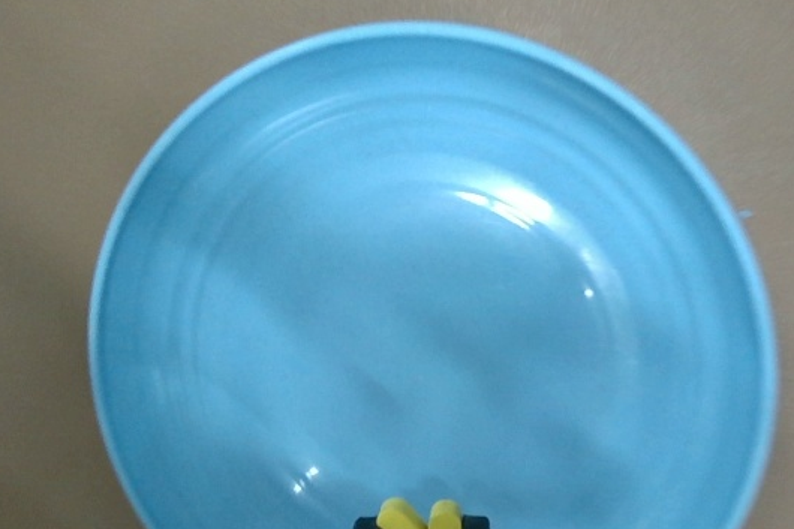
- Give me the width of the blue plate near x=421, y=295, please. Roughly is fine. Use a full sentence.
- Width-wise, the blue plate near x=421, y=295 comes in at 19 cm.
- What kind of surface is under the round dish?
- A plain brownish surface
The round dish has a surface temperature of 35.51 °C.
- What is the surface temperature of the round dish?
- The surface temperature of the round dish is 35.51 °C.
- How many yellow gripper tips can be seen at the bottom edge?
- There are two yellow gripper tips.
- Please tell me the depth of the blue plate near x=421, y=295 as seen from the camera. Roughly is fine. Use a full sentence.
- The blue plate near x=421, y=295 has a depth from the camera of 18 cm.
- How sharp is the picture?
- Somewhat soft and blurry
